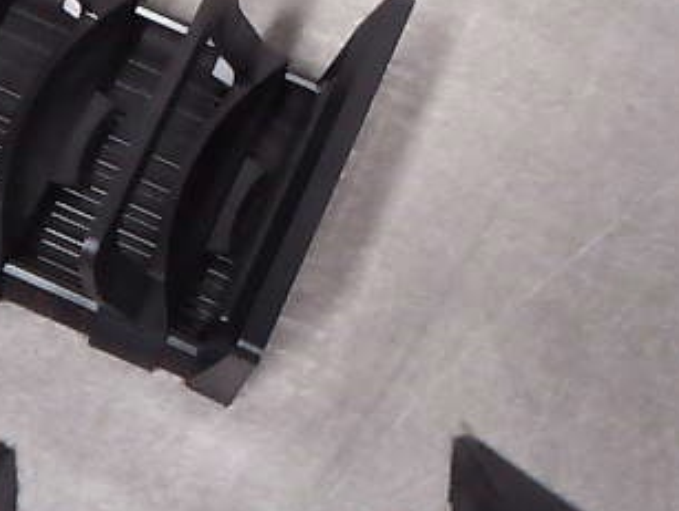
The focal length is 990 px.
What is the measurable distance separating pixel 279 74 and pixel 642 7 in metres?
0.160

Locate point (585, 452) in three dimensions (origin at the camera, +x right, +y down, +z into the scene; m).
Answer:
(0.082, 0.066, 0.349)

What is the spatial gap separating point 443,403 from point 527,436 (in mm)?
30

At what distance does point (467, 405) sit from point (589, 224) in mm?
83

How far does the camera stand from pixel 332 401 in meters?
0.335

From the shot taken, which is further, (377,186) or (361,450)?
(377,186)

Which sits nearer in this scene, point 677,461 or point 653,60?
point 677,461

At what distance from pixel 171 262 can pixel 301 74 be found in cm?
8.4

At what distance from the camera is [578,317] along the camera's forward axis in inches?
14.27

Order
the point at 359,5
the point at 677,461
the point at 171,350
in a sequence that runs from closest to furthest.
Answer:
the point at 171,350
the point at 677,461
the point at 359,5

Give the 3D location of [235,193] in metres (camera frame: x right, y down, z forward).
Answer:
(-0.035, -0.021, 0.336)

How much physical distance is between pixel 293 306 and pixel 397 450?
5.9 centimetres

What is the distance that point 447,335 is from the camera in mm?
350

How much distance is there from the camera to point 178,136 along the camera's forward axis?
13.32 inches

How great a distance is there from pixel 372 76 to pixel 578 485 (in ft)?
0.514

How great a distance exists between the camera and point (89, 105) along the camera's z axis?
33.1cm

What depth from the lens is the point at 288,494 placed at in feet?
1.061

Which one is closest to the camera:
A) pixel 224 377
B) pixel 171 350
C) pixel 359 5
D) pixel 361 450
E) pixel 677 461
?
pixel 224 377

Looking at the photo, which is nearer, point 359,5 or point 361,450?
point 361,450

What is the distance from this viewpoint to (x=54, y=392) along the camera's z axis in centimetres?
31.6

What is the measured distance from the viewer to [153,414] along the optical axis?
0.321 m

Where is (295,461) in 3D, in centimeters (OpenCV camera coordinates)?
(-1.5, 6.7, 32.7)

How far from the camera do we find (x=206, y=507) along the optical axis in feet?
1.038
